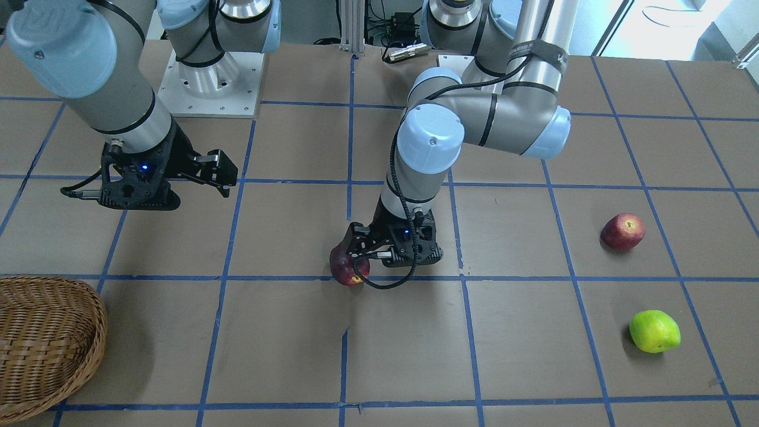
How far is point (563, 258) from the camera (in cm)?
90.0
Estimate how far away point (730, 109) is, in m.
1.15
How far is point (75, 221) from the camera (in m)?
0.89
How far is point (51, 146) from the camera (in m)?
0.98
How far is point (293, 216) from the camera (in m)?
0.92
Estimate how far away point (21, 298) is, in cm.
76.4
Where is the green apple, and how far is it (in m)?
(653, 331), 0.758 m
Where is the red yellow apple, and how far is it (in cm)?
(623, 231), 86.8 cm
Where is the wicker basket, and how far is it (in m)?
(53, 330), 0.755 m
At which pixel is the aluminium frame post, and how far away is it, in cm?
(352, 11), 108.8 cm
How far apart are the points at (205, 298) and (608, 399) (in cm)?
78.8
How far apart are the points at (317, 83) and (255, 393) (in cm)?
78.6
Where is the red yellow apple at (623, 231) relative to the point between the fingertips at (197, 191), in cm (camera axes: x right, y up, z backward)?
79.3, -7.1, -22.9
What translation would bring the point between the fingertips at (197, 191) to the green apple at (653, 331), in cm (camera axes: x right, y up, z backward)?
78.3, -25.1, -11.9
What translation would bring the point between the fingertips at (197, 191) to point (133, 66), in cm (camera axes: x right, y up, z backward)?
4.3, 10.6, 23.8
